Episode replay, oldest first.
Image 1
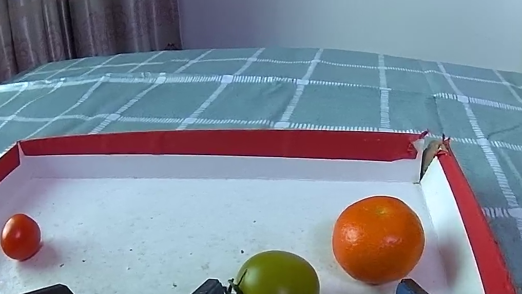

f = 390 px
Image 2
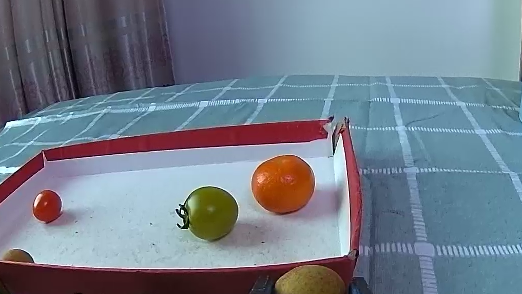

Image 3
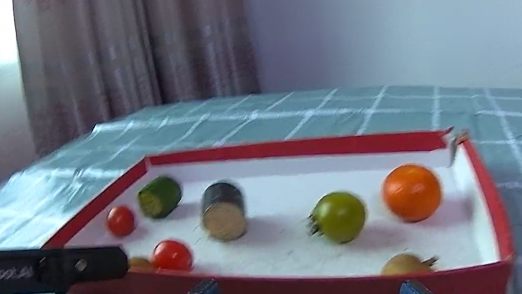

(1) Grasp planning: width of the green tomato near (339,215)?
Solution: 35mm
